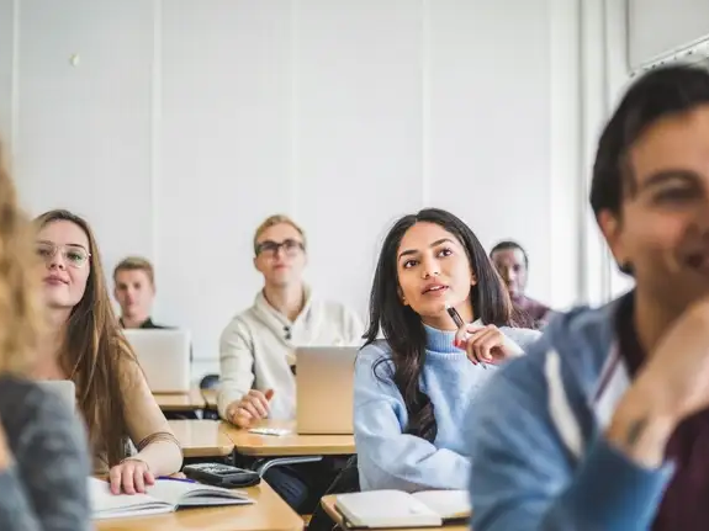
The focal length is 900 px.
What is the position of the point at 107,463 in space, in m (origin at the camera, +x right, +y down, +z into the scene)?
(-0.65, 0.52, 2.36)

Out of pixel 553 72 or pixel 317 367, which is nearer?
pixel 317 367

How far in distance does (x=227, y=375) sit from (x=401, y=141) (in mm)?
2807

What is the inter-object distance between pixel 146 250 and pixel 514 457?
5277 millimetres

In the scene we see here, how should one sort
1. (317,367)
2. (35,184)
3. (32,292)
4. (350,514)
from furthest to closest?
(35,184) → (317,367) → (350,514) → (32,292)

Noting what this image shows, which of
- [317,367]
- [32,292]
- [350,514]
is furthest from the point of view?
[317,367]

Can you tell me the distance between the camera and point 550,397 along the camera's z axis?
3.51 ft

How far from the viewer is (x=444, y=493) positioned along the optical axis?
6.52 ft

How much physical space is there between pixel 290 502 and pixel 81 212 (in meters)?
3.41

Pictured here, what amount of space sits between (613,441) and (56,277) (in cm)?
174

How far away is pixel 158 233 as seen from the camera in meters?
6.09

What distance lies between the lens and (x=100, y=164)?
19.7ft

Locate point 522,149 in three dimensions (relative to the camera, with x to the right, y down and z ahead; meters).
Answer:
(1.22, -0.85, 6.64)

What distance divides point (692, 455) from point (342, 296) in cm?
525

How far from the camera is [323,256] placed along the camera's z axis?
6297 millimetres

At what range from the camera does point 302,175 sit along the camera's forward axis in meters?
6.30

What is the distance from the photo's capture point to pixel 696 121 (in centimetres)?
105

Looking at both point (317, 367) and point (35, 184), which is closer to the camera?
point (317, 367)

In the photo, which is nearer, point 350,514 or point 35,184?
point 350,514

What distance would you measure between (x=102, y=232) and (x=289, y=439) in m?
3.38

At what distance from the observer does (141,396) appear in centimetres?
239

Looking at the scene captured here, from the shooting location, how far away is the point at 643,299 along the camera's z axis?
1.09m

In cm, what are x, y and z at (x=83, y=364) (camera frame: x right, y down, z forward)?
(-71, 26, 236)
